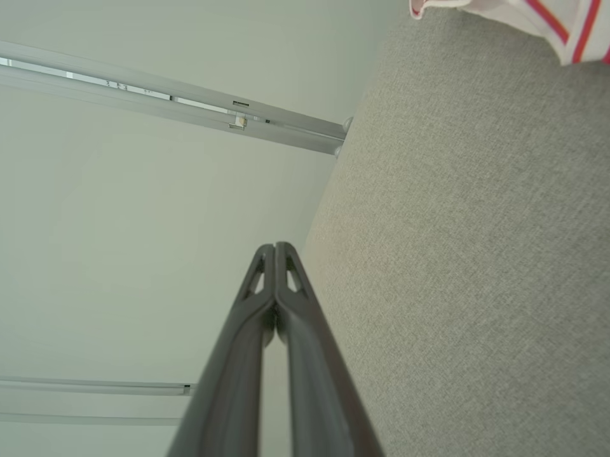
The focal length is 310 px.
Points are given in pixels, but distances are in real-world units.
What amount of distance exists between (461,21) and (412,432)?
32.0cm

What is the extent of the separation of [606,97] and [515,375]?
14.5cm

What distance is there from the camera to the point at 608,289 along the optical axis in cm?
15.0

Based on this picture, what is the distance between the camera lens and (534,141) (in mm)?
189

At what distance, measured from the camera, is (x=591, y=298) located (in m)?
0.154

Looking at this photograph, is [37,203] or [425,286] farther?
[37,203]

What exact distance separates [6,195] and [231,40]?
52.5 cm

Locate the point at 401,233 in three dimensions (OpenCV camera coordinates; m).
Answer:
(0.082, 0.004, 0.279)

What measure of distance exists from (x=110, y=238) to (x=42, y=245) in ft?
0.472

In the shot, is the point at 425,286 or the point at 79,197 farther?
the point at 79,197

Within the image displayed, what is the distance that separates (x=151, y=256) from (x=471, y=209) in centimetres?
64.7

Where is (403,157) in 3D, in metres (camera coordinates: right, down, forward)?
(0.089, -0.064, 0.297)

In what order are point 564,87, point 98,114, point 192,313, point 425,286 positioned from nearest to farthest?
1. point 564,87
2. point 425,286
3. point 98,114
4. point 192,313

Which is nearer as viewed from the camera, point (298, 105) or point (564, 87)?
point (564, 87)

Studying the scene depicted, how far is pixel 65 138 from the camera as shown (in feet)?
1.676

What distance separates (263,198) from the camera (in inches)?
26.47

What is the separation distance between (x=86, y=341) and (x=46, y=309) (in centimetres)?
13.5

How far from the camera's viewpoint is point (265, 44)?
0.545m

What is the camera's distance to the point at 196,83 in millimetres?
544

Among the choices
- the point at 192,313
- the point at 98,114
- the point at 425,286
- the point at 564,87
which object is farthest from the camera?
the point at 192,313

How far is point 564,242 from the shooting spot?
168 millimetres

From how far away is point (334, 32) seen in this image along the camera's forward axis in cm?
56.2

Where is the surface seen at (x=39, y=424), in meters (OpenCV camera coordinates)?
(-0.790, 0.590, 0.810)
